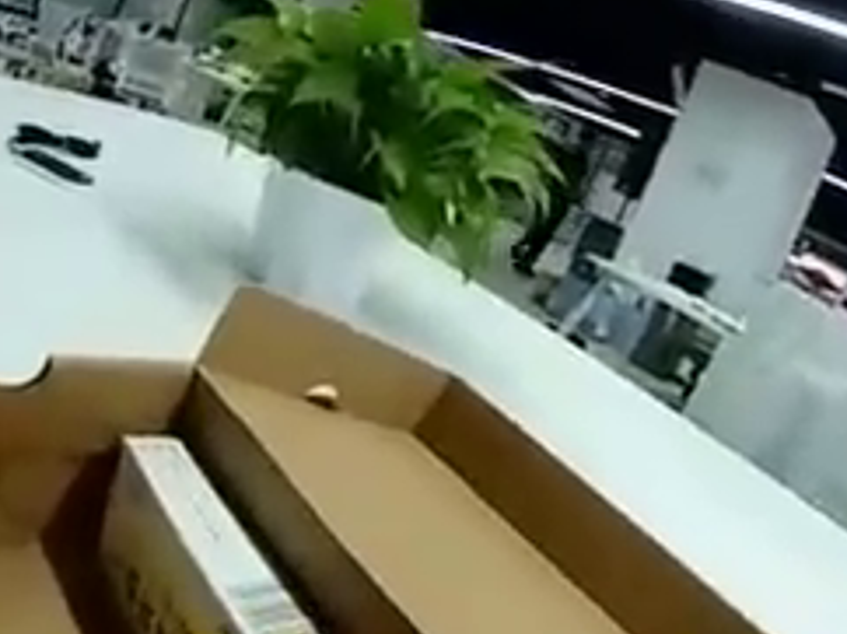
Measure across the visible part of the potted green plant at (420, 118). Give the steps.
Real size ≈ 26.2 cm
Opposite edges: (264, 152), (520, 97)
Apparent size = √((520 - 264)² + (152 - 97)²) = 262 px
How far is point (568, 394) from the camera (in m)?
0.86
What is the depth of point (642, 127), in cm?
507.0
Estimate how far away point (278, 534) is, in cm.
23.9
